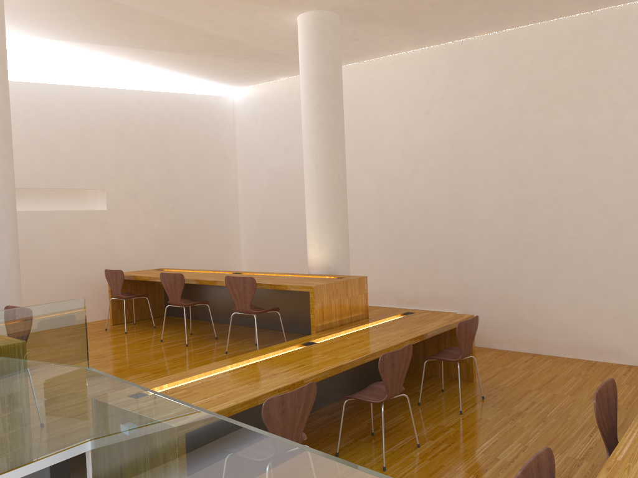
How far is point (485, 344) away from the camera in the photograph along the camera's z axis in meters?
6.22

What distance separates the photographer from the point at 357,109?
7.16 meters

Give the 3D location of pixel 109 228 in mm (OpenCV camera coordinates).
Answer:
(-2667, -139, 7030)

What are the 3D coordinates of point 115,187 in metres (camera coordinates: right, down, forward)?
(-2.61, -0.66, 7.10)

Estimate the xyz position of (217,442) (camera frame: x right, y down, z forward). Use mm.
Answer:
(-392, 791, 2141)

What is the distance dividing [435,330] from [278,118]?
468 centimetres

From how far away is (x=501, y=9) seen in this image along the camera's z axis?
5326 millimetres

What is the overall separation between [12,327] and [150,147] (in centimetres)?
518

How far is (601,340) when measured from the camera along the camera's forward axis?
5450 mm

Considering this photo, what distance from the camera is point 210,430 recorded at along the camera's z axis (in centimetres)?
217

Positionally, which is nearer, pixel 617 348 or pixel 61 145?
pixel 617 348

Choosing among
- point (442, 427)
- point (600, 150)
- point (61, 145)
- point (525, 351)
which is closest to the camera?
point (442, 427)

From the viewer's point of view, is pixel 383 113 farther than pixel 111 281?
Yes

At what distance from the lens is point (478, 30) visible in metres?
5.90

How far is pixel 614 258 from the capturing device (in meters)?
5.34

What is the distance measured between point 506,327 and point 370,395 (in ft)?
9.96

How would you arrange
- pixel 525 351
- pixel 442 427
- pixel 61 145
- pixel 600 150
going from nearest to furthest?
pixel 442 427, pixel 600 150, pixel 525 351, pixel 61 145

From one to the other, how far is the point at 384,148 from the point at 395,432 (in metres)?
3.97

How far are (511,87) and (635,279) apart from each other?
2305mm

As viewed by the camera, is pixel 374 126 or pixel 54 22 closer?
pixel 54 22

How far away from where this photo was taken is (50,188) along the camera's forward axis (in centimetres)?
653

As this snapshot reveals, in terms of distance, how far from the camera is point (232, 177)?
8.62m

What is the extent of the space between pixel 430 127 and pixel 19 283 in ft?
15.0
